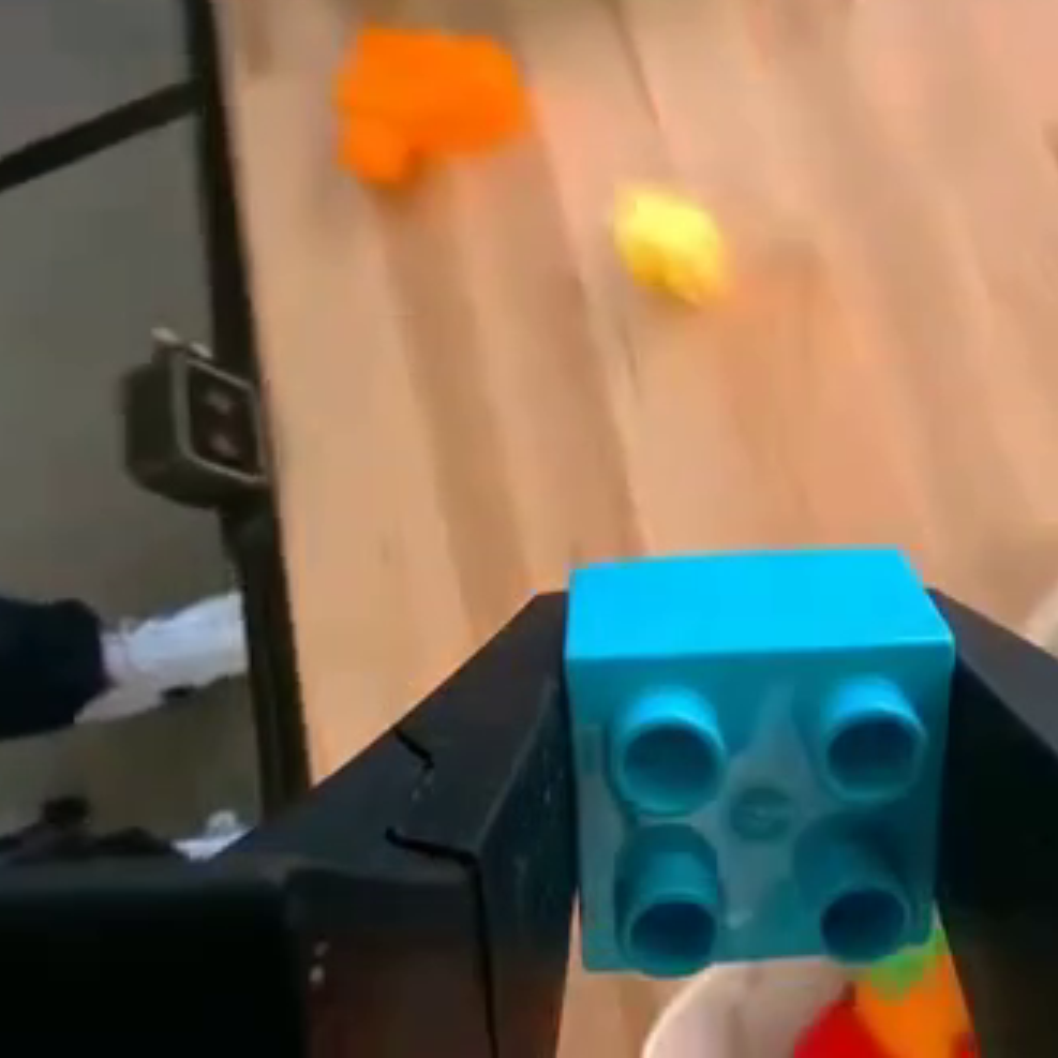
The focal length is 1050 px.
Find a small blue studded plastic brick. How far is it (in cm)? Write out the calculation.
Location: (757, 744)
Edge pixels: (756, 555), (776, 960)
Size in pixels = √((776 - 756)² + (960 - 555)²) = 405 px
Real size ≈ 3.7 cm
Distance = focal length · real size / size in pixels = 1050 · 3.7 / 405 = 9.6 cm
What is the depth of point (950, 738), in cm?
8.7
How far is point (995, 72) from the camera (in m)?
0.383
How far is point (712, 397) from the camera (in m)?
0.377
